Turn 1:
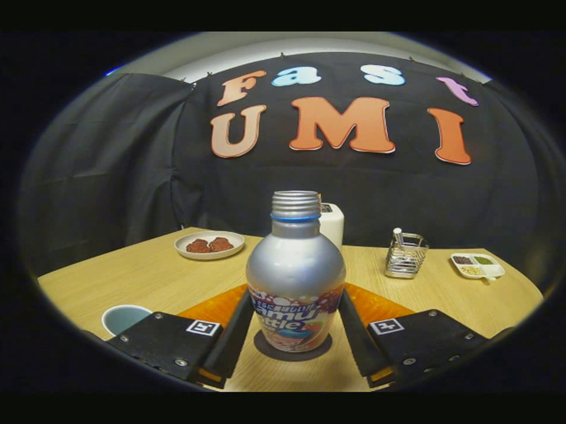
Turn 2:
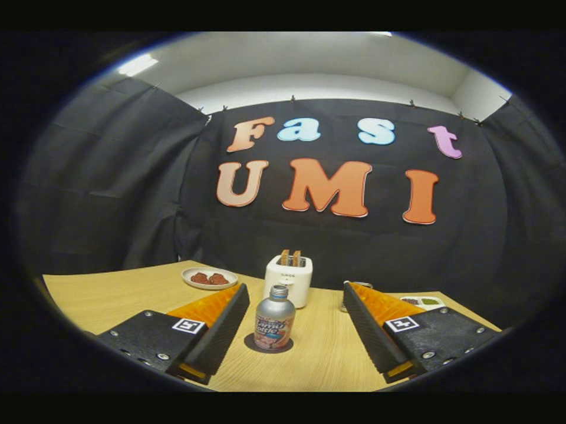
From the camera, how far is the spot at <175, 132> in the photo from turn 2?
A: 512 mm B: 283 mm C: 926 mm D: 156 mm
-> C: 926 mm
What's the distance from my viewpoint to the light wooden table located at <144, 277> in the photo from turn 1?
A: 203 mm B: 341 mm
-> B: 341 mm
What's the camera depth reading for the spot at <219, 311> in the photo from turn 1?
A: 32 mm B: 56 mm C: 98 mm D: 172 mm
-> C: 98 mm
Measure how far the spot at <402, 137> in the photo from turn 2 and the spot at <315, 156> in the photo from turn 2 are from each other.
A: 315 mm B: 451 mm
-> B: 451 mm
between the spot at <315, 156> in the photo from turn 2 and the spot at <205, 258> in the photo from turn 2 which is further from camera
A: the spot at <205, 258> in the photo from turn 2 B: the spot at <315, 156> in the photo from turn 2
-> A: the spot at <205, 258> in the photo from turn 2
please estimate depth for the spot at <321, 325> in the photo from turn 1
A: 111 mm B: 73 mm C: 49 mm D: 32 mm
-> A: 111 mm
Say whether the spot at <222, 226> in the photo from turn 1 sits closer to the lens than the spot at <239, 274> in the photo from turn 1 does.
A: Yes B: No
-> B: No
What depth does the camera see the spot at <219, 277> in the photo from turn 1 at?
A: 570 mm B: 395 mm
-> B: 395 mm
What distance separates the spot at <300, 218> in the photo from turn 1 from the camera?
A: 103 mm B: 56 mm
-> A: 103 mm
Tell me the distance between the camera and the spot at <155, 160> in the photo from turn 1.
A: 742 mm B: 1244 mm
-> A: 742 mm
